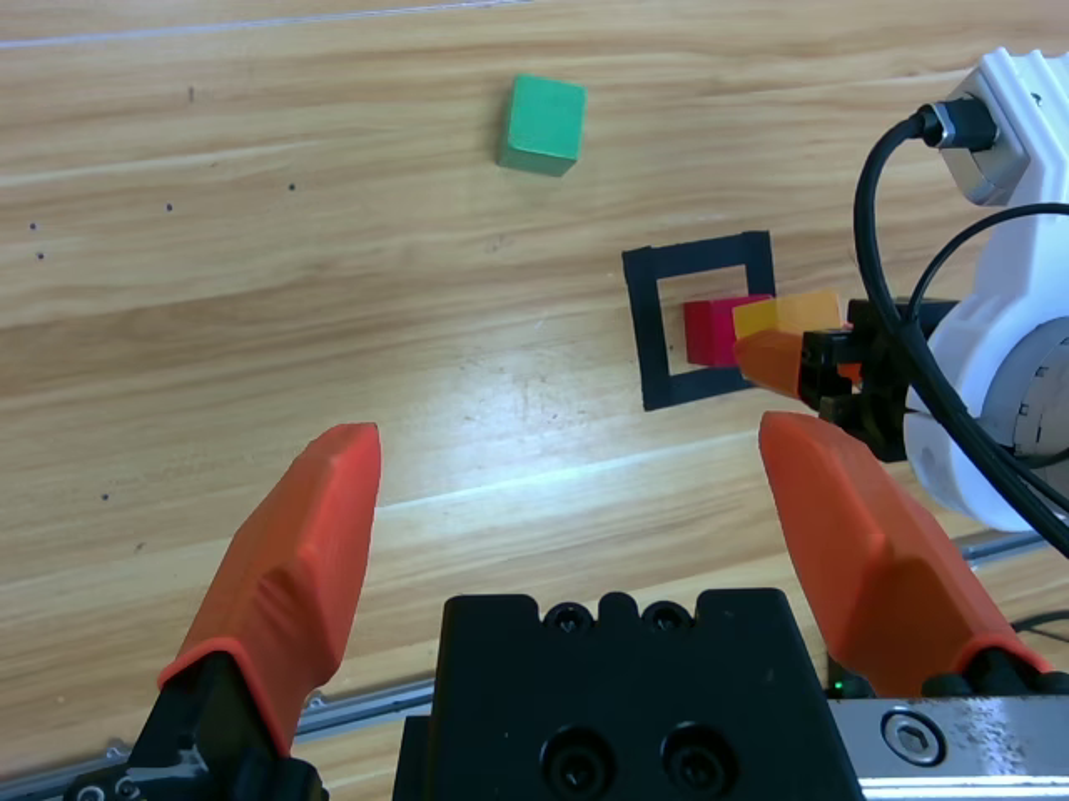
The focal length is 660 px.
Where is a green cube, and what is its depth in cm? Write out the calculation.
Position in the image: (547, 122)
Edges: (534, 172), (552, 80)
Apparent size = √((552 − 534)² + (172 − 80)²) = 94 px
Real size ≈ 5.0 cm
Depth = focal length × real size ÷ apparent size = 660 × 5.0 ÷ 94 = 35.1 cm
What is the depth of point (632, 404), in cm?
42.5
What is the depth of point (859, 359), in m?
0.286
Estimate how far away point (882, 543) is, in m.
0.096
